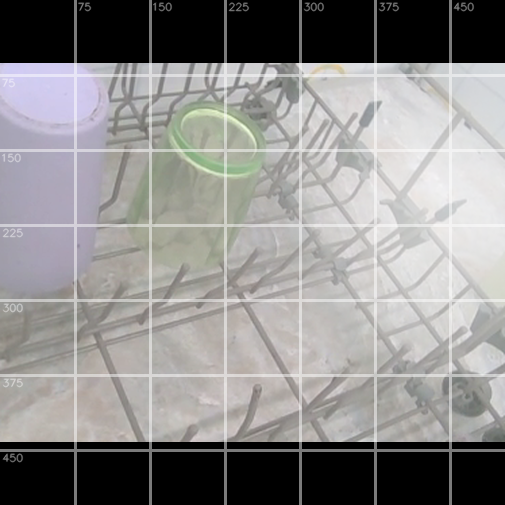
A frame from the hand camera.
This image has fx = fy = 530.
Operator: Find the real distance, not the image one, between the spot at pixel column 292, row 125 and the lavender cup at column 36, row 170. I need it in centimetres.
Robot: 40.0 centimeters.
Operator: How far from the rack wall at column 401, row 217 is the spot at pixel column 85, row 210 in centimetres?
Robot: 24.9 centimeters.
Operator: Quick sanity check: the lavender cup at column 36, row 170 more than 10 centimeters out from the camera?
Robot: Yep.
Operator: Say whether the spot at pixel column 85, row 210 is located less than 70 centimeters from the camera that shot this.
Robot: Yep.
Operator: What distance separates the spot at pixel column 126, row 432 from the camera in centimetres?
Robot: 32.9 centimeters.
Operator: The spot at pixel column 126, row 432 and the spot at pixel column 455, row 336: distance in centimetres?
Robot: 23.3 centimeters.
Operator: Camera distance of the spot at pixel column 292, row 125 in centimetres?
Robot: 61.4 centimeters.
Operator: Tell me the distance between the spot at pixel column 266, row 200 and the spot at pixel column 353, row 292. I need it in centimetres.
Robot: 13.9 centimeters.
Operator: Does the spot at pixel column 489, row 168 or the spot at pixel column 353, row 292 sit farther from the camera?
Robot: The spot at pixel column 489, row 168.
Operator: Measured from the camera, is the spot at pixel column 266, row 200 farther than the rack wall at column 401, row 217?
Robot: Yep.
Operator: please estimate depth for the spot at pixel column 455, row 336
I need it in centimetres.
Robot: 38.0 centimeters.
